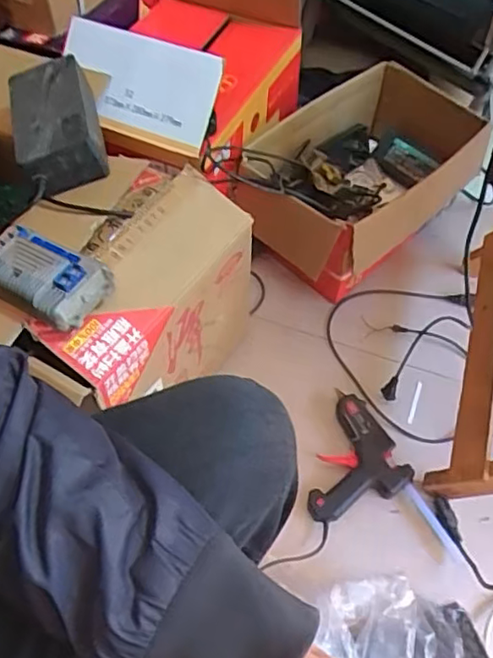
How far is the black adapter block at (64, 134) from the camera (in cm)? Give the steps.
Edges: (35, 66), (73, 189)
True span ≈ 17.9 cm
Span in pixels = √((73 - 35)² + (189 - 66)²) = 129 px
Focal length ≈ 600 px
Depth = focal length · true span / span in pixels = 600 · 17.9 / 129 = 83.3 cm
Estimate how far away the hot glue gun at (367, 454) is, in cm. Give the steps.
Edges: (339, 395), (339, 517)
True span ≈ 18.5 cm
Span in pixels = 517 - 395 = 122 px
Depth = focal length · true span / span in pixels = 600 · 18.5 / 122 = 91.0 cm
